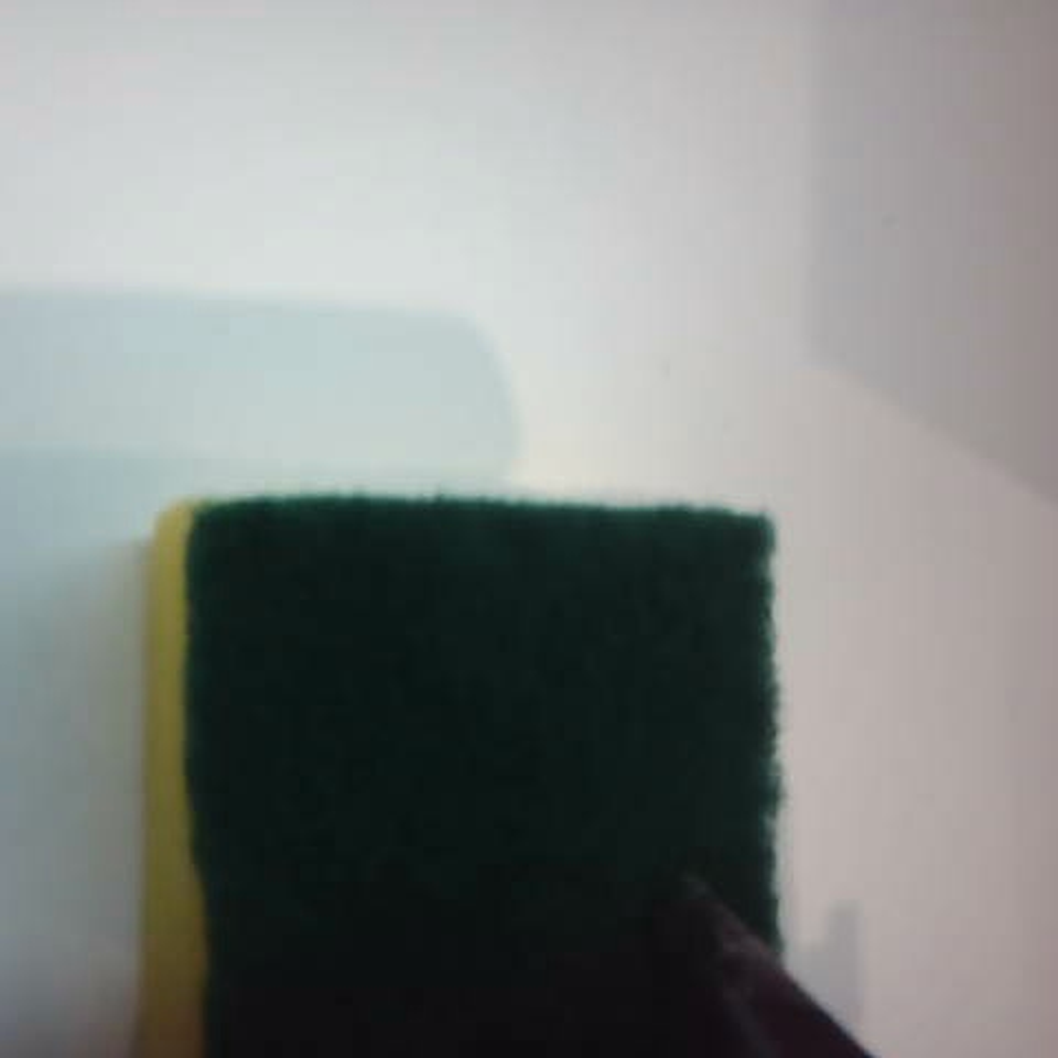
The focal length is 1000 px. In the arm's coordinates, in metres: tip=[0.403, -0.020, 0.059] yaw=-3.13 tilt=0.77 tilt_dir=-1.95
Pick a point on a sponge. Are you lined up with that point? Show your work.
Sponge: at (481, 752)
Going straight down, the gripper lands at: (291, 932)
Offset right in the image ~ 0.016 m
Offset up in the image ~ 0.018 m
Image right, in the arm's axes = (cos(yaw), sin(yaw)) = (cos(-3.13), sin(-3.13)) = (-1.000, -0.012)
Image up, in the arm's axes = (-sin(yaw), cos(yaw)) = (0.012, -1.000)
Move = offset right * image right + offset up * image up = 0.016 * (-1.000, -0.012) + 0.018 * (0.012, -1.000) = (-0.016, -0.018) m
Target = tip + move = (0.403, -0.020) + (-0.016, -0.018) = (0.387, -0.038) m
Distance to move = sqrt((-0.016)**2 + (-0.018)**2) = 0.024 m
Lined up (within 0.02 m)? 0.024 >= 0.02, so no
